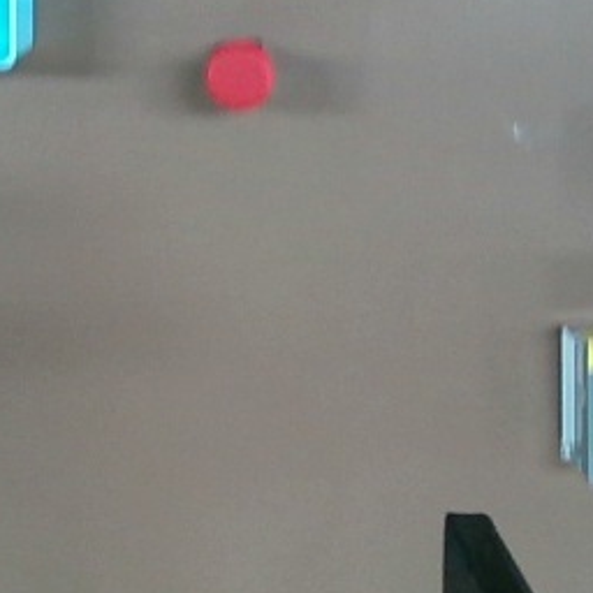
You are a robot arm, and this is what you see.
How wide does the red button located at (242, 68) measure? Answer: It measures about 0.038 m.
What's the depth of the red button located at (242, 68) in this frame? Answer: That's 0.503 m.
